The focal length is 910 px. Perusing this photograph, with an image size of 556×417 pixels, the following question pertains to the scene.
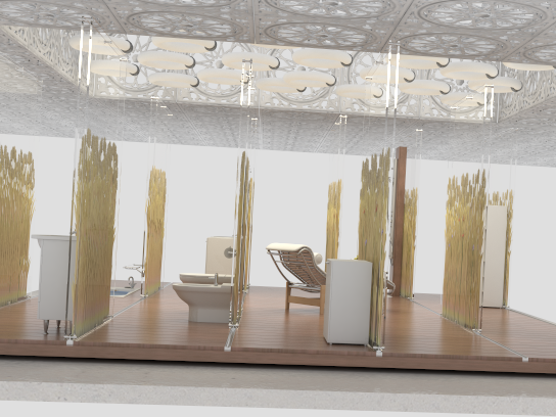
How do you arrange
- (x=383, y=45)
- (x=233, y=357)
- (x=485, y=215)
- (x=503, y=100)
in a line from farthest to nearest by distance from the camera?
1. (x=503, y=100)
2. (x=485, y=215)
3. (x=383, y=45)
4. (x=233, y=357)

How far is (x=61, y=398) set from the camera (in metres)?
6.47

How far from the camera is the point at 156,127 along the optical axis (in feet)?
39.2

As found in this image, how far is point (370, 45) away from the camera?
8.75m

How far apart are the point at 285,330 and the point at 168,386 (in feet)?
8.13

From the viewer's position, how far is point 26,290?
426 inches

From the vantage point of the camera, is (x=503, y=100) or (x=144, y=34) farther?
(x=503, y=100)

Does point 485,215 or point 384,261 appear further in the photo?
point 485,215

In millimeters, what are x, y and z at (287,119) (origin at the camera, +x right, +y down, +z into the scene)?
(167, -1469, 14997)

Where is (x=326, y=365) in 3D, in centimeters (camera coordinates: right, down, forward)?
(40, 129, 741)

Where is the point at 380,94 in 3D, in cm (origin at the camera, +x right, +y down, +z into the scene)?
(91, -101, 798)

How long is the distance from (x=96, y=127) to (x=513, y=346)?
4.20 metres

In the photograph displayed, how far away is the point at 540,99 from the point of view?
38.6 ft

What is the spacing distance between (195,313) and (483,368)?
3175 millimetres

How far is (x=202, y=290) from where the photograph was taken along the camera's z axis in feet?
30.3

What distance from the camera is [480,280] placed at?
9.33m

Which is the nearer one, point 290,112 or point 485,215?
point 485,215

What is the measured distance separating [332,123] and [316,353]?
816 centimetres

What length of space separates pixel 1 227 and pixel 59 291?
2.23 m

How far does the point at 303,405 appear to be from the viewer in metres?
6.49

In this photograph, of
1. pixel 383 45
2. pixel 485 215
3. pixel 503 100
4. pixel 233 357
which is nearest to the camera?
pixel 233 357

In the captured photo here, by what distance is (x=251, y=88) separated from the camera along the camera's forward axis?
30.8ft

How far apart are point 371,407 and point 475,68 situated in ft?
18.2
